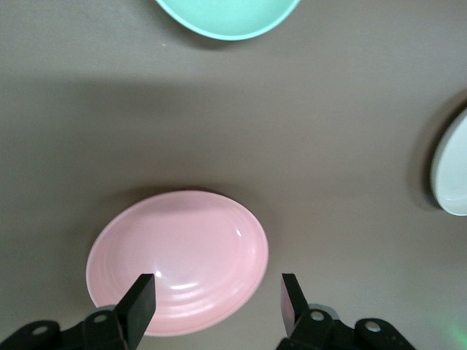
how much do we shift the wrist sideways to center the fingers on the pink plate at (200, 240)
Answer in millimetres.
32 mm left.
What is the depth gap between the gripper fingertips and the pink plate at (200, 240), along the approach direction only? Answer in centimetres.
16.6 cm.
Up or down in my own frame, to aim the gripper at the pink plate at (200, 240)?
Down.
